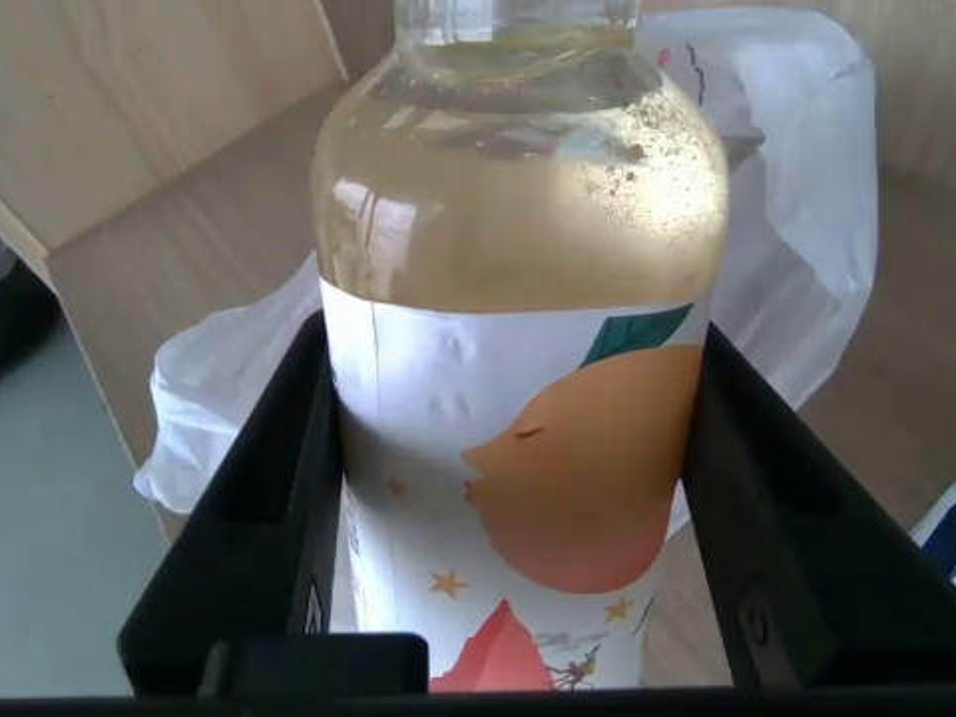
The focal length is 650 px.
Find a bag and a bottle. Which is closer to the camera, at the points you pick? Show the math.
Bag: at (773, 68), depth ~ 32.4 cm
Bottle: at (520, 168), depth ~ 8.0 cm
Depths: 8.0 < 32.4
Closer: bottle
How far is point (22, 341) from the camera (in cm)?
163.4
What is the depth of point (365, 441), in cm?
9.9
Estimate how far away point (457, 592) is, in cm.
10.6
